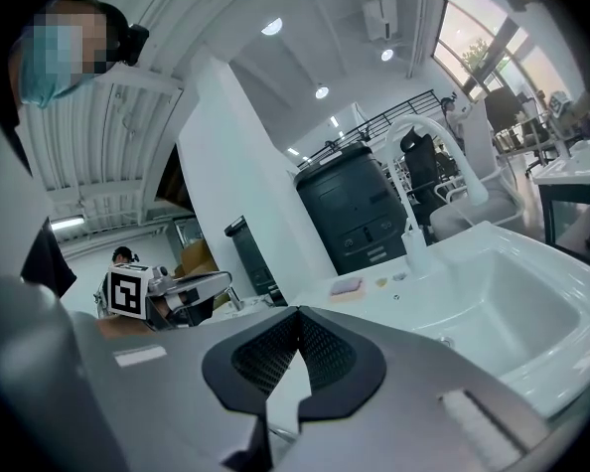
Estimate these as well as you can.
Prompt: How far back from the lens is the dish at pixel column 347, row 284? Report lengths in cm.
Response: 46.8

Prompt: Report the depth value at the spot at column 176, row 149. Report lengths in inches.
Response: 57.7

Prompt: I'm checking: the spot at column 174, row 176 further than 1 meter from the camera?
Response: Yes.

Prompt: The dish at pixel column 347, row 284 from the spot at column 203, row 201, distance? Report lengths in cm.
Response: 143.6

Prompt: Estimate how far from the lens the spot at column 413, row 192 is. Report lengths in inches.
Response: 36.2

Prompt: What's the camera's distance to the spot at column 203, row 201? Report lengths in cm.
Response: 130.4

